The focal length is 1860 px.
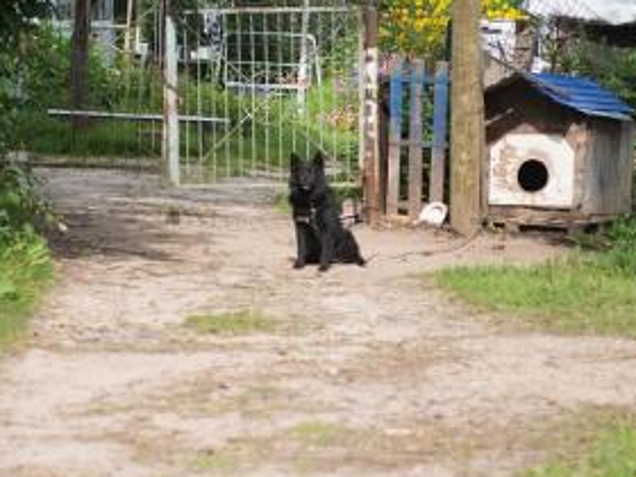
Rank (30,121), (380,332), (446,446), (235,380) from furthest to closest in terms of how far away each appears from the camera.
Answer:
(30,121), (380,332), (235,380), (446,446)

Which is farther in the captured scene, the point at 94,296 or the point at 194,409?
the point at 94,296

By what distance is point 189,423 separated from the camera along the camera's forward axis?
29.6ft

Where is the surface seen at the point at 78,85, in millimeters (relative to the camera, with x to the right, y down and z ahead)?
(-3784, -2420, 29492)

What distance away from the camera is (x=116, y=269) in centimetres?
1511

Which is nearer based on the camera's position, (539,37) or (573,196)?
(573,196)

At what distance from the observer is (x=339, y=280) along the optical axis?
49.2 ft

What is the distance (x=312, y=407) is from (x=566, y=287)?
4.98 meters

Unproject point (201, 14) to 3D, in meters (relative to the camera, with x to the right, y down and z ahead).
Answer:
(-1.53, -2.93, 24.50)

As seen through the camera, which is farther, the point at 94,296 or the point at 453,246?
the point at 453,246

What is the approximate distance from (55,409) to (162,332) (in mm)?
2594

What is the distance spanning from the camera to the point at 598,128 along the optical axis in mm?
18559

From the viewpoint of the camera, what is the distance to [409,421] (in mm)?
9184

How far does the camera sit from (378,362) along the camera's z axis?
11.0 metres

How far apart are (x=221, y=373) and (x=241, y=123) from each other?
1333 cm

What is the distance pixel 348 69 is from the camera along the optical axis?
87.8ft

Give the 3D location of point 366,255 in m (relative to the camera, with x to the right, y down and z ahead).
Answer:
(0.45, 0.16, 17.08)

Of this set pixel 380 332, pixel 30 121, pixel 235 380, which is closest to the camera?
pixel 235 380

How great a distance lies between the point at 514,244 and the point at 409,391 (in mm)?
8216

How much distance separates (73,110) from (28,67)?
4.33m

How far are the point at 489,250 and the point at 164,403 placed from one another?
8.35 metres

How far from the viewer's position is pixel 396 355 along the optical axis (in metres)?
11.3

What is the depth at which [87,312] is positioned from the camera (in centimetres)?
1262
